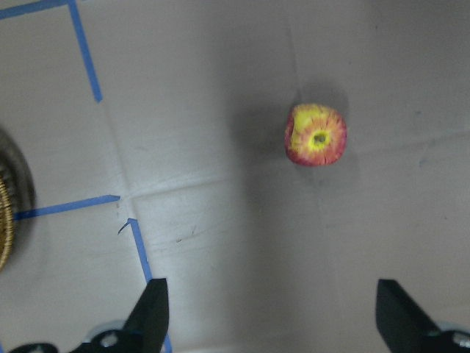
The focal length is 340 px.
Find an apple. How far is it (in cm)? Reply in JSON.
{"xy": [316, 129], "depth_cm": 35.0}
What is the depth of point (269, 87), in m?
0.41
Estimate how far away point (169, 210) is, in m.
0.43
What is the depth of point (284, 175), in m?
0.42
